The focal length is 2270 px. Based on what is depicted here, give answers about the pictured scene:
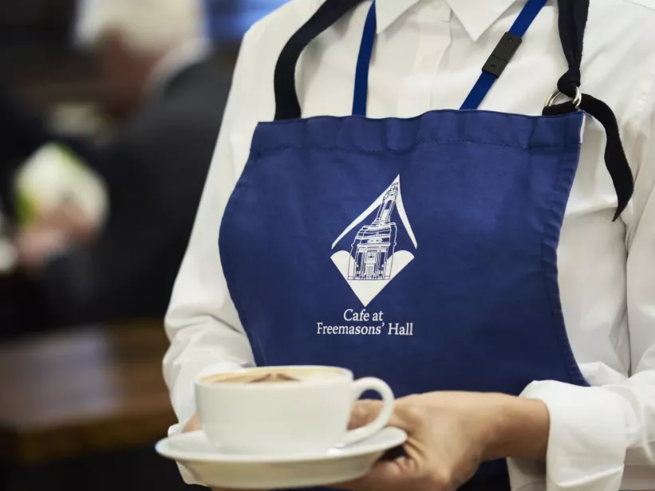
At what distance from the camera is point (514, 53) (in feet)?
7.35

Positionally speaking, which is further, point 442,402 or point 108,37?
point 108,37

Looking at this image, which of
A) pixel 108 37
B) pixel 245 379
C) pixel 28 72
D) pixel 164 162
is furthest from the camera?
pixel 28 72

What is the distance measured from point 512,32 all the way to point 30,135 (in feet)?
18.3

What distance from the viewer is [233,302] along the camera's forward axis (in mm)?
2425

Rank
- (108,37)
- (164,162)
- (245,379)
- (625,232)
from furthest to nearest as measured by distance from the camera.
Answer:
(108,37) > (164,162) > (625,232) > (245,379)

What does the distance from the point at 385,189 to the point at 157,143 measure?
4.17 m

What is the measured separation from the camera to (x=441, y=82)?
2312 mm

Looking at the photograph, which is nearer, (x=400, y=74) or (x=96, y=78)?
(x=400, y=74)

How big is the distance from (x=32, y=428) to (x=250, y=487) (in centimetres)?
238

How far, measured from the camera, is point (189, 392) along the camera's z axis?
7.94ft

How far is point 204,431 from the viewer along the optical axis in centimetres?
177

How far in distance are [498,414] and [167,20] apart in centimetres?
554

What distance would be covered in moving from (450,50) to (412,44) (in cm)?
6

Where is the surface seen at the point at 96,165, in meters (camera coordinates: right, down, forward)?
(-0.74, -0.26, 7.34)

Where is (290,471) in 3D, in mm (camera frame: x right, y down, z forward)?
(-27, 165, 1654)

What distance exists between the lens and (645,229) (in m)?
2.11

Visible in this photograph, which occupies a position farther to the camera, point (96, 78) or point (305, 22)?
point (96, 78)

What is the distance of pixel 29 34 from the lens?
36.8ft

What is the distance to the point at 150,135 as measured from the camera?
6.34m

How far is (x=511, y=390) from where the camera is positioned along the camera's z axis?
82.4 inches

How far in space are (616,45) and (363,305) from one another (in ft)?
1.15

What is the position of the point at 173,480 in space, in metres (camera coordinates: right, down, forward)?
(-0.35, 0.53, 5.17)
